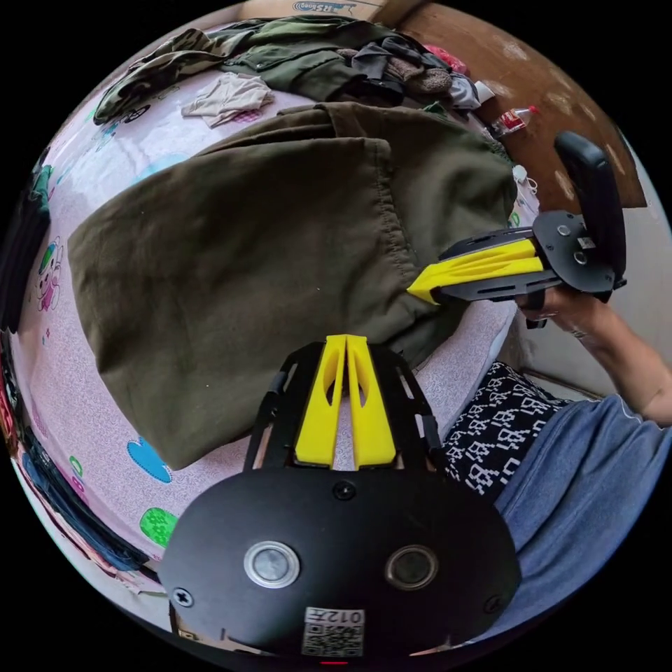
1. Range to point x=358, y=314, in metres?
approx. 0.192 metres
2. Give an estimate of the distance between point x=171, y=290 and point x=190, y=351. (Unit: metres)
approx. 0.057 metres
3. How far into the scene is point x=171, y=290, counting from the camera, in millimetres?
approx. 126 millimetres
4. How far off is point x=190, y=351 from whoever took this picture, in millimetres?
approx. 147 millimetres
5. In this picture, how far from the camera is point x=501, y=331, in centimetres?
approx. 31.2 centimetres
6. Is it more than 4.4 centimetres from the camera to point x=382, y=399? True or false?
true
